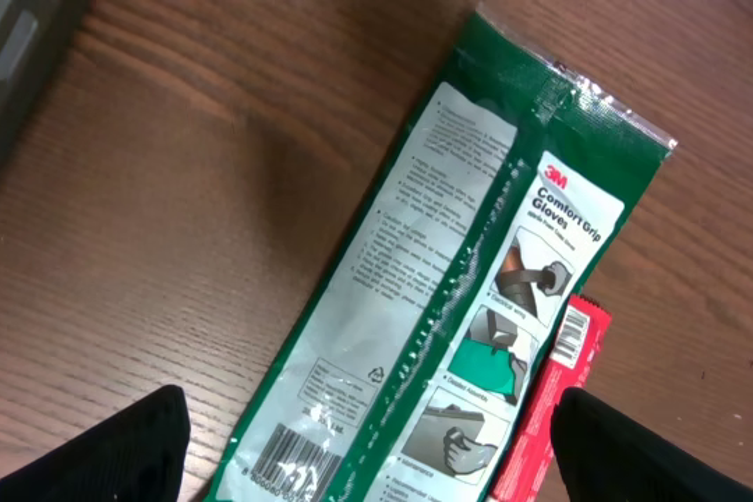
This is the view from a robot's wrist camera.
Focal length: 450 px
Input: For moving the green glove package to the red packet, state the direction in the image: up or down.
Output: Down
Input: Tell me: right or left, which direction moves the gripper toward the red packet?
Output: Right
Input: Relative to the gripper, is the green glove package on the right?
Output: Yes
